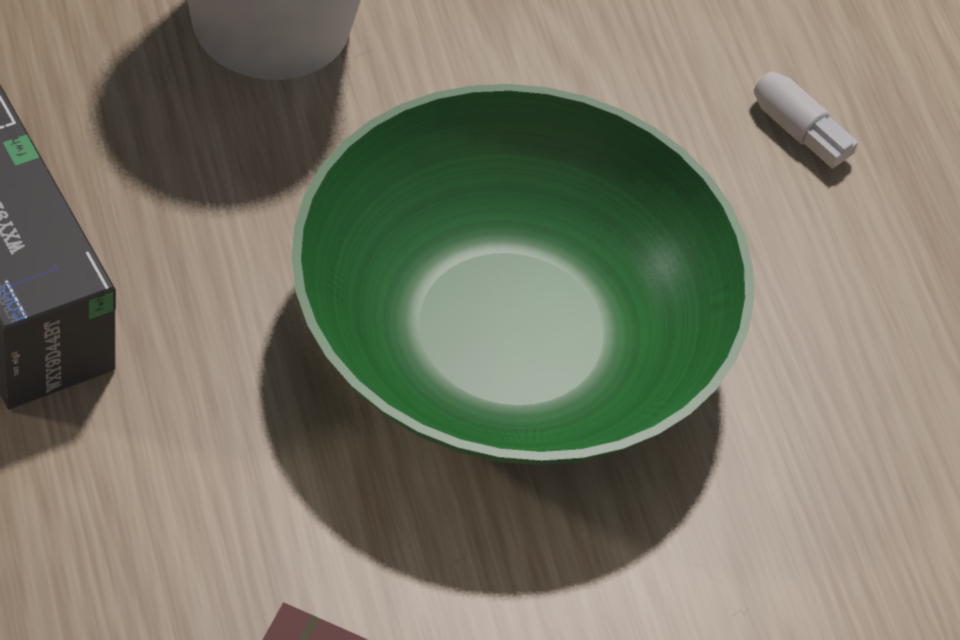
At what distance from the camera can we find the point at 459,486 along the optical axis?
34.95 inches

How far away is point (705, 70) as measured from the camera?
39.48 inches

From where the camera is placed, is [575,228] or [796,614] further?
[575,228]

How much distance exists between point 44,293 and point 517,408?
0.525 ft

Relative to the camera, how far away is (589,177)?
3.092 ft

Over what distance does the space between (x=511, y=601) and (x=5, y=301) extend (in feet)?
0.60

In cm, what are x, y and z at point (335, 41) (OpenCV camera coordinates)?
(-5.1, -9.9, 97.3)

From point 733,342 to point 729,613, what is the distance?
0.285 ft

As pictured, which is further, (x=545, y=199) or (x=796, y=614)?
(x=545, y=199)

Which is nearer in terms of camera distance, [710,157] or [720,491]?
[720,491]

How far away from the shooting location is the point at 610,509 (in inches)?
34.99

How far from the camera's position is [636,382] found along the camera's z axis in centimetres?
90.9

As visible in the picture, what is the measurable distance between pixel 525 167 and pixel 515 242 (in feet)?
0.09

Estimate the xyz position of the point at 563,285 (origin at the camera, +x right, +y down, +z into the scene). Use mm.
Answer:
(28, -12, 934)

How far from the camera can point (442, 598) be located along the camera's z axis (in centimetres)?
86.3

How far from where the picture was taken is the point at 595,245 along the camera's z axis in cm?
94.1

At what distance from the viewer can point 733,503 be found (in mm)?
895

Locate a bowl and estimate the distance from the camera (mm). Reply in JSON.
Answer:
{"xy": [522, 273], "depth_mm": 935}
